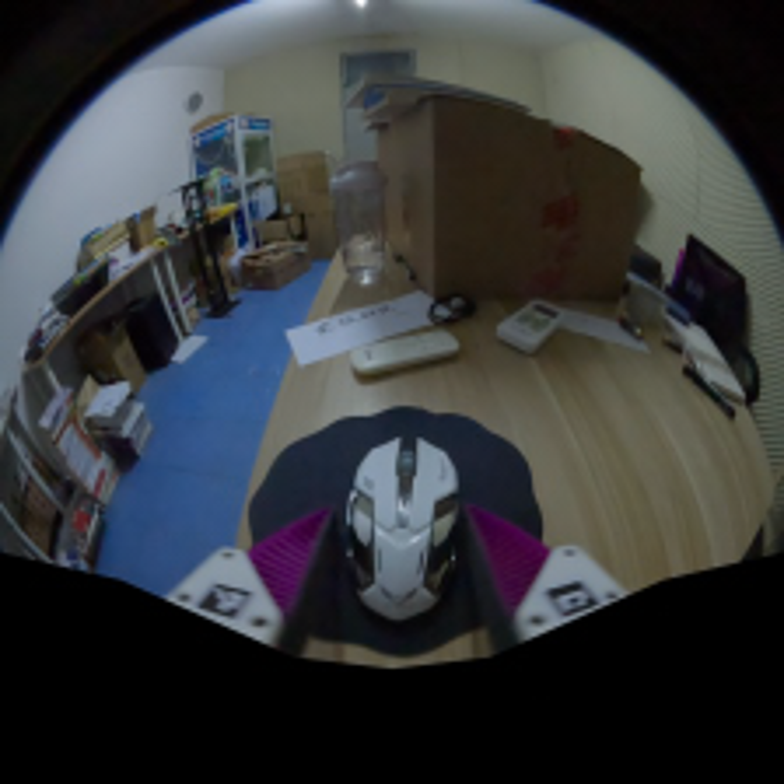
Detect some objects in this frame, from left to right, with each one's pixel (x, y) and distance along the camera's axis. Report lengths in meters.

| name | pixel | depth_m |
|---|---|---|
| large cardboard box | [281, 264] | 2.262 |
| large cardboard box | [299, 176] | 2.372 |
| black mouse pad | [316, 470] | 0.235 |
| large cardboard box | [320, 229] | 2.687 |
| clear plastic bottle | [358, 187] | 0.389 |
| white paper sheet | [372, 323] | 0.401 |
| white power strip | [418, 348] | 0.334 |
| large cardboard box | [481, 197] | 0.333 |
| white handheld device | [530, 327] | 0.355 |
| white paper sheet | [607, 330] | 0.385 |

